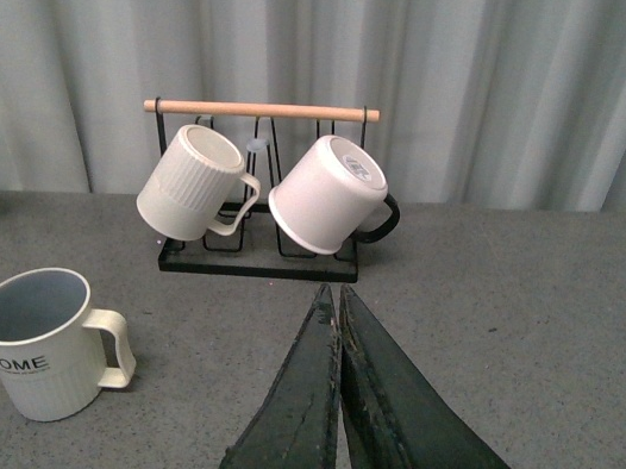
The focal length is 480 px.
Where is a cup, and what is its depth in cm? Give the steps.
Location: (36, 325)
Edge pixels: (20, 273), (91, 401)
Size in pixels = √((91 - 20)² + (401 - 273)²) = 146 px
True size ≈ 11.9 cm
Distance from the camera = focal length · true size / size in pixels = 480 · 11.9 / 146 = 39.1 cm
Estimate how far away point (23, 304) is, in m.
0.387
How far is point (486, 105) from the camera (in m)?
0.660
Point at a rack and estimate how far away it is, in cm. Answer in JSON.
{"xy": [250, 254], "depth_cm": 56.6}
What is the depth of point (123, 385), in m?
0.389
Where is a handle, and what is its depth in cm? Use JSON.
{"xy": [110, 320], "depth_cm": 35.8}
